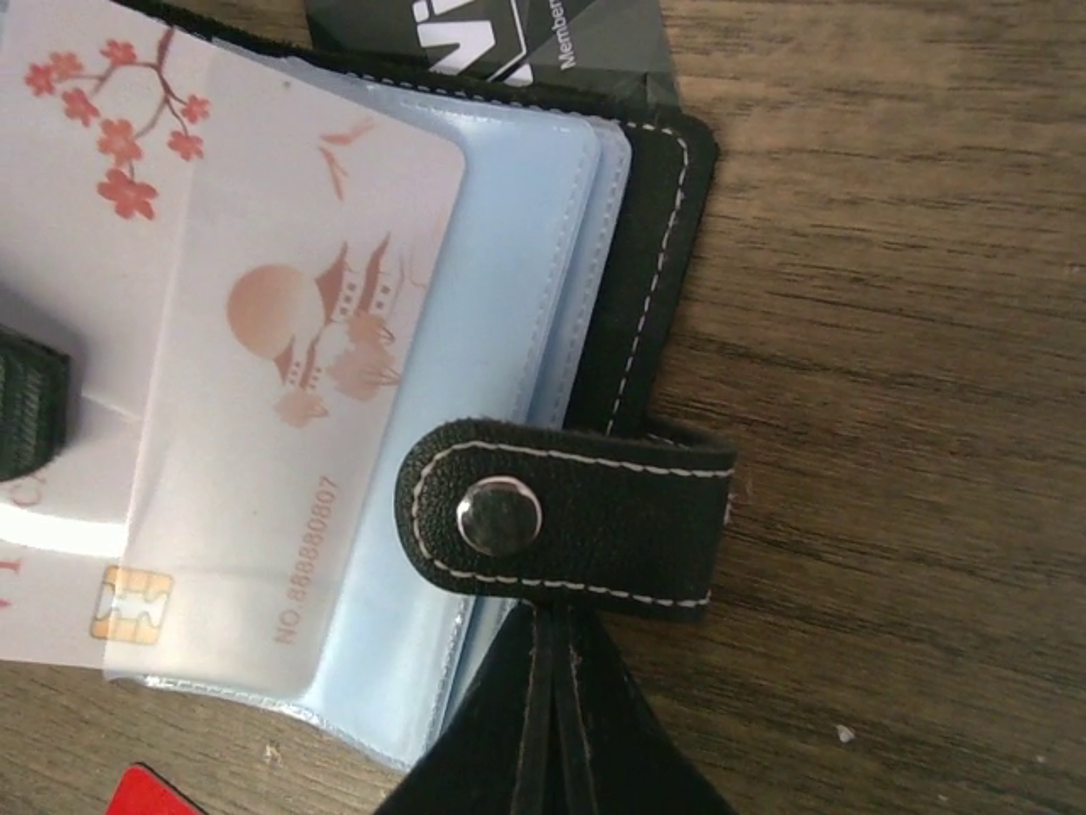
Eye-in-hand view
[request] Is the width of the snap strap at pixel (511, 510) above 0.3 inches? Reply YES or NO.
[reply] YES
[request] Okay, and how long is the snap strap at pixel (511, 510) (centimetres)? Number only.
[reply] 3.9
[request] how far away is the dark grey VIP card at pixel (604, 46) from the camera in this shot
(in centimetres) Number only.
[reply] 9.6
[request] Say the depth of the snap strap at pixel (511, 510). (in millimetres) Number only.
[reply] 75
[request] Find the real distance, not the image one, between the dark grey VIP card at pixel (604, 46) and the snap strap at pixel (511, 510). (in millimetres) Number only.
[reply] 69
